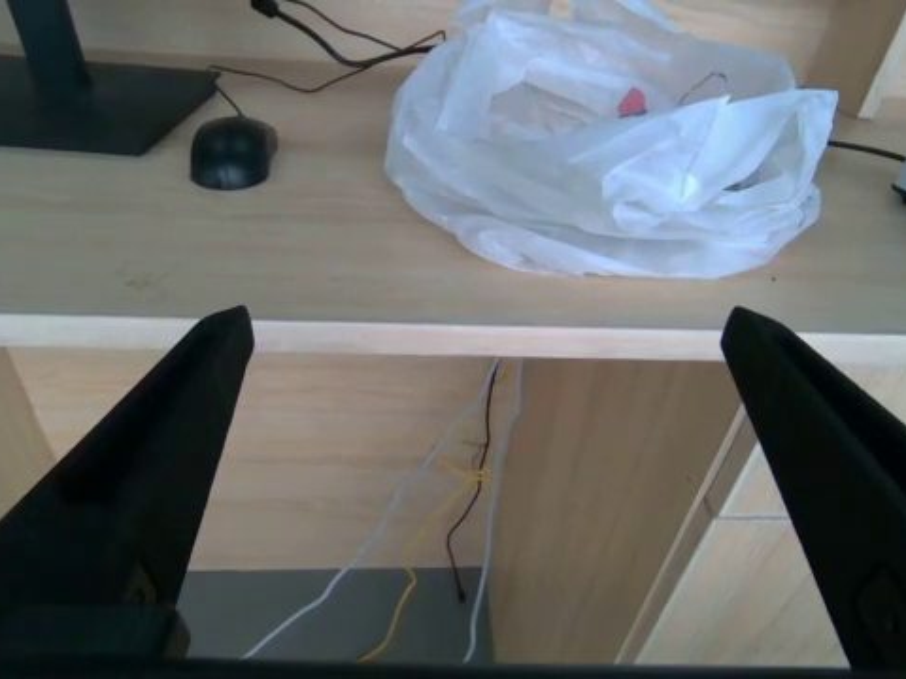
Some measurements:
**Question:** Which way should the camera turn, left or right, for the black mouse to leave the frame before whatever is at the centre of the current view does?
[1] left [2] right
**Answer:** 2

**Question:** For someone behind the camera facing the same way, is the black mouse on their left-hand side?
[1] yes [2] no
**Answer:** 1

